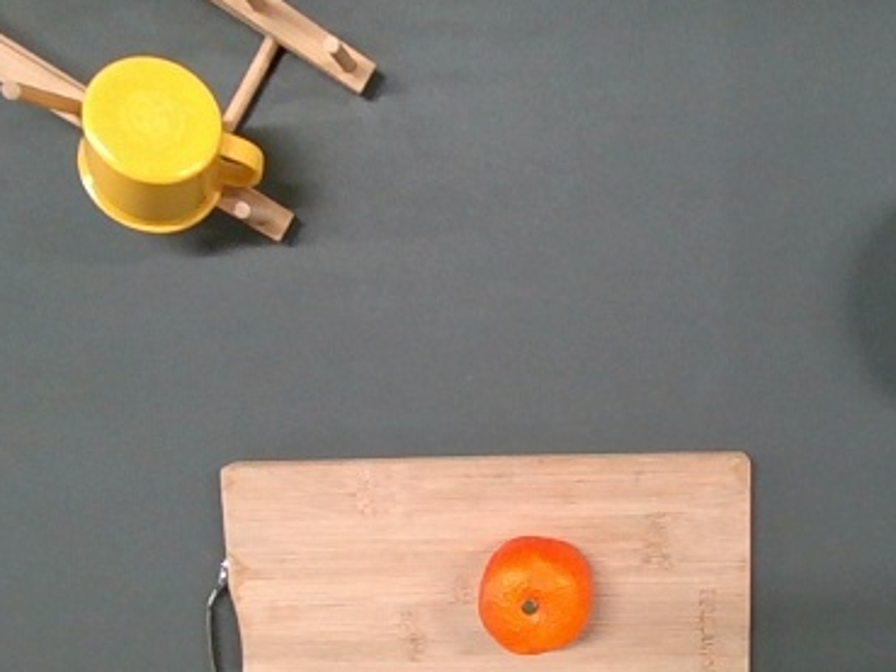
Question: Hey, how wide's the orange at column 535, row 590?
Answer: roughly 2.5 inches

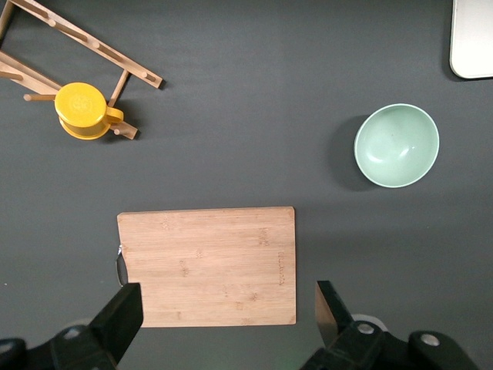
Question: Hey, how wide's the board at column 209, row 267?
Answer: roughly 12.7 inches

